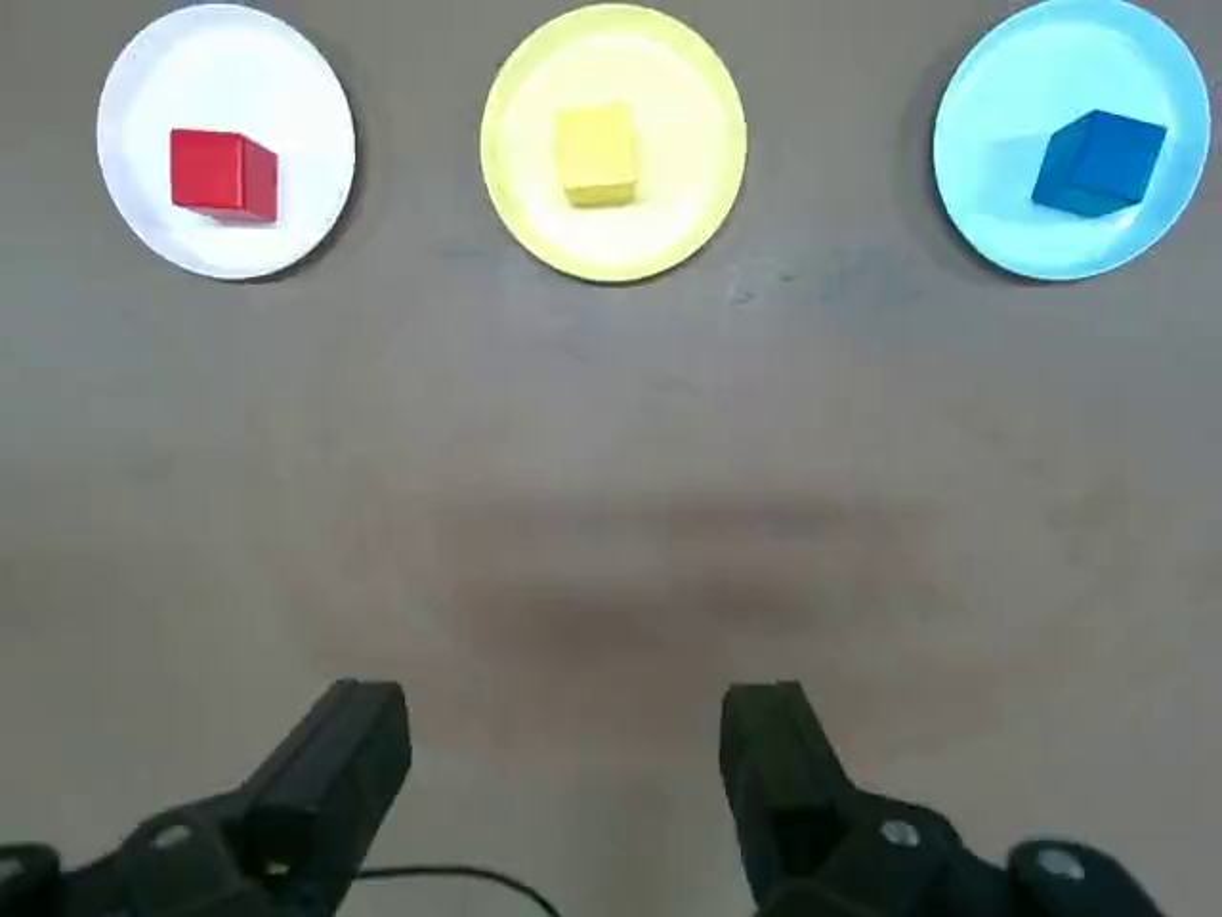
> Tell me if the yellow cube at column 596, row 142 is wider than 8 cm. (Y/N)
N
